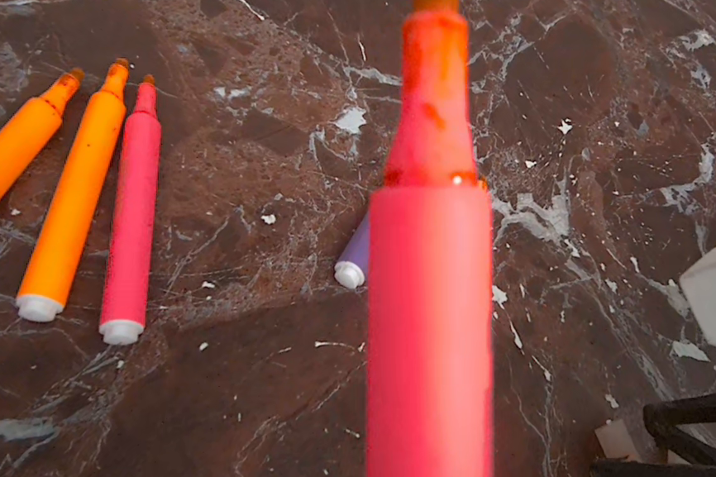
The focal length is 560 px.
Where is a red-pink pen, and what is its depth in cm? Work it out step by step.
Location: (429, 377)
Opposite edges: (368, 337), (491, 337)
Size in pixels = 491 - 368 = 123 px
Physical size: about 1.4 cm
Distance = focal length * physical size / size in pixels = 560 * 1.4 / 123 = 6.4 cm
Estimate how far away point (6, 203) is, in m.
0.229
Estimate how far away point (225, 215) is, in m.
0.265
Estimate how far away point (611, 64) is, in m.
0.447
